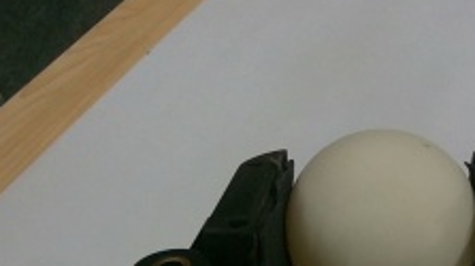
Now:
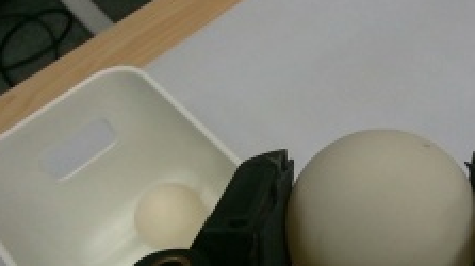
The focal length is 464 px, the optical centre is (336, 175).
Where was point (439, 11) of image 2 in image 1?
[295, 108]
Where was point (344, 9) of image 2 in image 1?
[188, 121]
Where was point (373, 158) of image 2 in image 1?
moved
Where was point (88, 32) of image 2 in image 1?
out of view
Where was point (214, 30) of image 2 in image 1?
[39, 172]
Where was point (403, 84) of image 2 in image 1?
hidden
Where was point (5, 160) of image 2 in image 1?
out of view
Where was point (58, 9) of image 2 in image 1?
out of view
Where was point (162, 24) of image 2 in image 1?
out of view
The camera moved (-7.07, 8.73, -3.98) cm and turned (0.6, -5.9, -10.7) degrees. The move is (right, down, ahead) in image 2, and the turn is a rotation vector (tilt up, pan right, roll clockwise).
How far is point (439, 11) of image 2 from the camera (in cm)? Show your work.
Match in image 1: (295, 108)
Lens distortion: small
Corrected for the turn = (295, 108) rotated by (-0.6, 5.9, 10.7) degrees = (355, 111)
Parallax in y = 111 - 11 = 100 px
Pixels from centre = 111 - 175 = -64 px
Depth = (focal length × move down - pixels from centre × move ahead) / parallax = (464 × 8.73 - (-64) × (-3.98)) / 100 = (4050.72 - 254.72) / 100 = 3796 / 100 = 38.0 cm
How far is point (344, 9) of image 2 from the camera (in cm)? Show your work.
Match in image 1: (188, 121)
Lens distortion: small
Corrected for the turn = (188, 121) rotated by (-0.6, 5.9, 10.7) degrees = (251, 106)
Parallax in y = 106 - 9 = 97 px
Pixels from centre = 106 - 175 = -69 px
Depth = (focal length × move down - pixels from centre × move ahead) / parallax = (464 × 8.73 - (-69) × (-3.98)) / 97 = (4050.72 - 274.62) / 97 = 3776.1 / 97 = 38.9 cm
